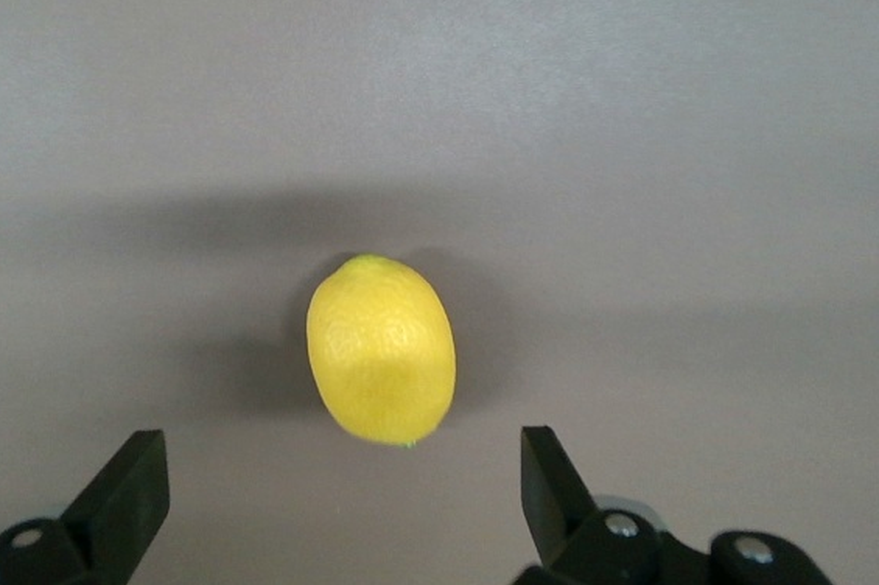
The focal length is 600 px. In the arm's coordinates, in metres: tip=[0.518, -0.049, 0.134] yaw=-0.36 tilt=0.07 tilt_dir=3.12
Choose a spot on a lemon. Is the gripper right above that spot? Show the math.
Lemon: at (378, 327)
Spot straight below the gripper: (369, 335)
Gap right in the picture ≈ 0.004 m
Gap up in the picture ≈ 0.004 m
Picture right, in the arm's axes = (cos(yaw), sin(yaw)) = (cos(-0.36), sin(-0.36)) = (0.936, -0.352)
Picture up, in the arm's axes = (-sin(yaw), cos(yaw)) = (0.352, 0.936)
Move = gap right × picture right + gap up × picture up = 0.004 × (0.936, -0.352) + 0.004 × (0.352, 0.936) = (0.005, 0.002) m
New position = tip + move = (0.518, -0.049) + (0.005, 0.002) = (0.523, -0.047) m
Length of the move = √(0.005² + 0.002²) = 0.005 m
Lined up (within 0.02 m)? 0.005 < 0.02, so yes
